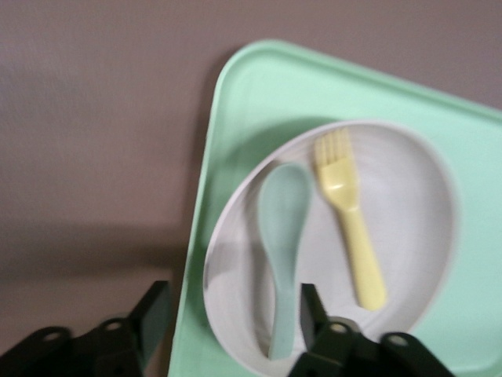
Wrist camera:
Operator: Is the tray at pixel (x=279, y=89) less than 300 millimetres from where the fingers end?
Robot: Yes.
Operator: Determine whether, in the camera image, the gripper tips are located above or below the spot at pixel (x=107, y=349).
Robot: Above.
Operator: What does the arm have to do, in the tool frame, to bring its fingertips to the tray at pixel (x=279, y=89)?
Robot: 26 millimetres to the right, 122 millimetres up, 31 millimetres forward.
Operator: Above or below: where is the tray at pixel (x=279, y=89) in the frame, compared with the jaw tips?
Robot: Above.
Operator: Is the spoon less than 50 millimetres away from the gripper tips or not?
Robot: No.
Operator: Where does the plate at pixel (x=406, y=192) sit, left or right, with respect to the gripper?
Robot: Right.
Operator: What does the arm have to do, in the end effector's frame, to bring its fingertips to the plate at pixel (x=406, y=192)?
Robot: 125 millimetres to the right, 56 millimetres up, 67 millimetres forward.
